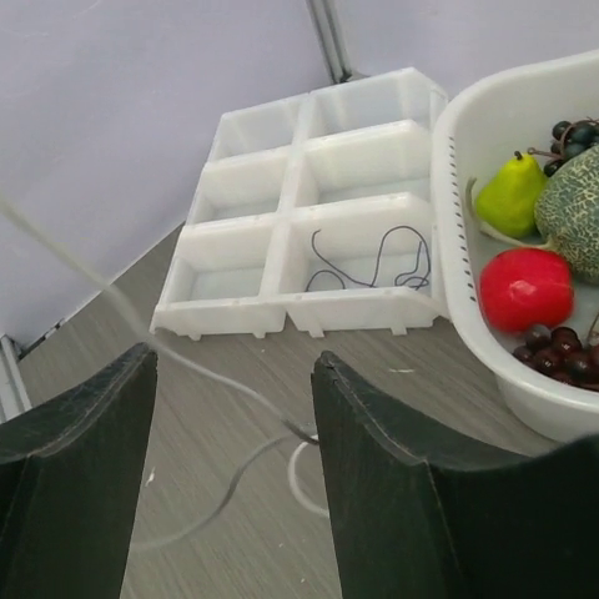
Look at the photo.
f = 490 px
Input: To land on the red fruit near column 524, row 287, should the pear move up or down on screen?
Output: Down.
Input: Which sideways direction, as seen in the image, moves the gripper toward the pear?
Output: Right.
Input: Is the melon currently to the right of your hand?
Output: Yes.
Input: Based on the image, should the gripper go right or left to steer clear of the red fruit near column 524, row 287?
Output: Left.
